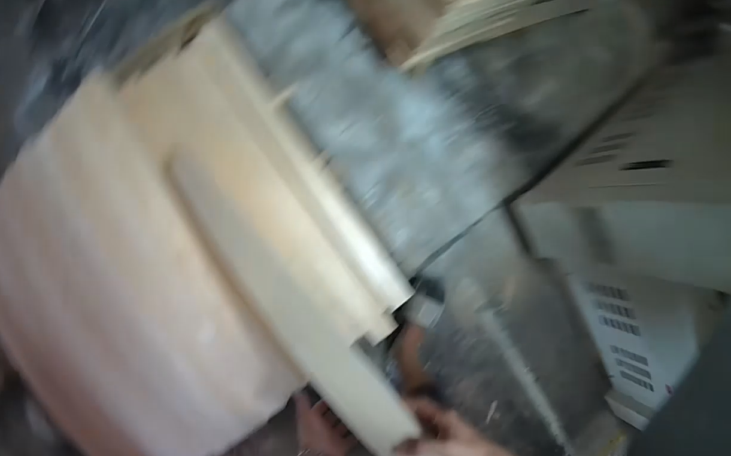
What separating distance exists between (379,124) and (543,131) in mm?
584

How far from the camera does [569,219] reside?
850 millimetres

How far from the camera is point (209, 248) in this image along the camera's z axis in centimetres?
68.7

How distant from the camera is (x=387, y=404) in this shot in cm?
43.8

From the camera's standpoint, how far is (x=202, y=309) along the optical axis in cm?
66.9

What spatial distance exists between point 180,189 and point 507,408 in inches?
52.54

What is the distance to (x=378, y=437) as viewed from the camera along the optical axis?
39.5cm

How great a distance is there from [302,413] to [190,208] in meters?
0.46

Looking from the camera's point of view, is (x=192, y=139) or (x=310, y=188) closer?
(x=192, y=139)

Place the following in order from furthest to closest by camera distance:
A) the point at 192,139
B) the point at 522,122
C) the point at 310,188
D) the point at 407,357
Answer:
1. the point at 522,122
2. the point at 407,357
3. the point at 310,188
4. the point at 192,139

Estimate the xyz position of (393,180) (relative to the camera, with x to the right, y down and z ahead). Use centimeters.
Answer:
(8.2, -13.8, 106.6)

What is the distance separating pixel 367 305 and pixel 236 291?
0.30 m

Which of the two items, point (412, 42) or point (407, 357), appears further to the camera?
point (407, 357)

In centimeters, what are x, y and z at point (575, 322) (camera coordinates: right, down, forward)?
(76.3, 33.0, 115.0)

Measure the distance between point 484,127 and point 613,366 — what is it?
0.98 metres

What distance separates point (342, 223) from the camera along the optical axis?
84.7 centimetres

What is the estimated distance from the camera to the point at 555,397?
1.22 metres

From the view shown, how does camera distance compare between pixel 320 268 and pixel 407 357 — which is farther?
pixel 407 357

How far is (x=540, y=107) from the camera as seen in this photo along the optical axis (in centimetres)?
115.1

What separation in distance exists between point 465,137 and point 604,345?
87.7cm

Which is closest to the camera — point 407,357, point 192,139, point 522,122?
point 192,139

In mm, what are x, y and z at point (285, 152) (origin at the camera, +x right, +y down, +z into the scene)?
(-183, -177, 827)

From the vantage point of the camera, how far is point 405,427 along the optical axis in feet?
1.33
